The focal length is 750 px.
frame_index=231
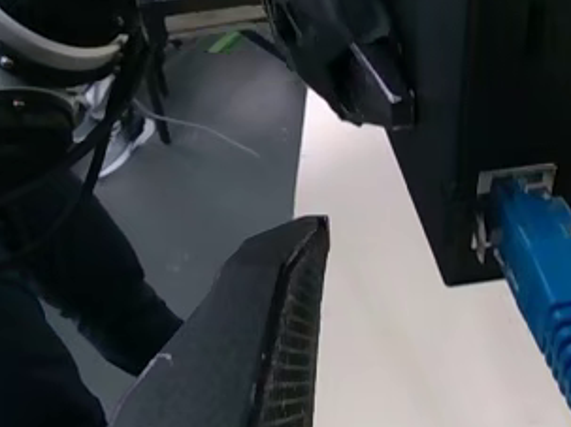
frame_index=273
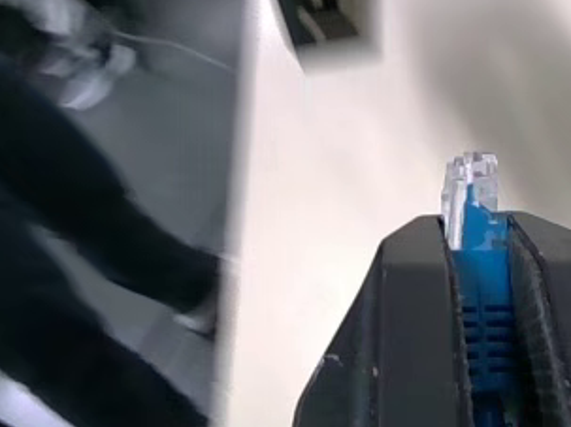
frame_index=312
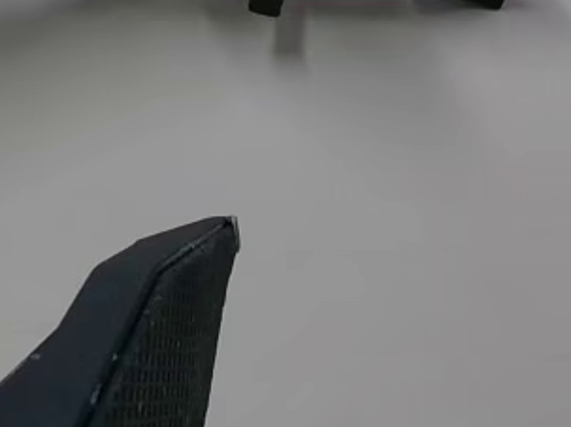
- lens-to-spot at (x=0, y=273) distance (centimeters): 23.3
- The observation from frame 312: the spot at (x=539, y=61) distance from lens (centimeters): 28.3
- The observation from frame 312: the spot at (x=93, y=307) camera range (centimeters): 7.6
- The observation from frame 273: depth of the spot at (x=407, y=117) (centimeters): 27.6
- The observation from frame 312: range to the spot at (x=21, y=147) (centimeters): 26.8
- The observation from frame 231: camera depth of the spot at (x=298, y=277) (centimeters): 8.1
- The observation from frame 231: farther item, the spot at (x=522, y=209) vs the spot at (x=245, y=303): spot at (x=522, y=209)
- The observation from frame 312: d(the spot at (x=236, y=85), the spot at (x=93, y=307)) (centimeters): 21.4
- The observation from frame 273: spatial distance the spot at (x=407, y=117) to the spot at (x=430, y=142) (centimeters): 2.0
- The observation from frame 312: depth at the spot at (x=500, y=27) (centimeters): 30.0
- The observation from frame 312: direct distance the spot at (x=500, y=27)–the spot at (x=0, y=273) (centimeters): 20.8
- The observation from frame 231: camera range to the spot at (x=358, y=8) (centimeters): 12.1
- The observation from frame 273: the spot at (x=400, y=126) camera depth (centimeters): 27.5
